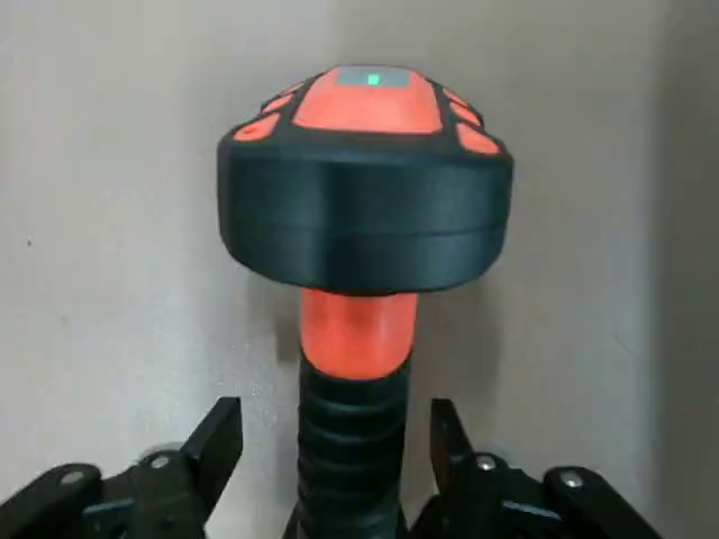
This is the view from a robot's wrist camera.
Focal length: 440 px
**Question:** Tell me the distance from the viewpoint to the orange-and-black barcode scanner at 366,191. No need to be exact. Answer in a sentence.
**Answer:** I'd estimate 9 centimeters.

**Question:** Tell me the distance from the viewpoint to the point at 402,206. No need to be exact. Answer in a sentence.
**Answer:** I'd estimate 9 centimeters.

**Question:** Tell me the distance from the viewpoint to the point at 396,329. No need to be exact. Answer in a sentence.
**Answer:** I'd estimate 11 centimeters.

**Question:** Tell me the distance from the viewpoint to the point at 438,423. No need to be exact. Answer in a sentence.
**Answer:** I'd estimate 13 centimeters.

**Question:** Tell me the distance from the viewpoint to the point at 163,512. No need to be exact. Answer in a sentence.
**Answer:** I'd estimate 8 centimeters.

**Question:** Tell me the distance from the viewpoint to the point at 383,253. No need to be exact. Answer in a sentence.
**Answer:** I'd estimate 9 centimeters.

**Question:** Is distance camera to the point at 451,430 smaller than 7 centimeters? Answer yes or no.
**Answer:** no

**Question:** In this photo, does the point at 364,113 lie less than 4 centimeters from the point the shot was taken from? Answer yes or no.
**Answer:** no

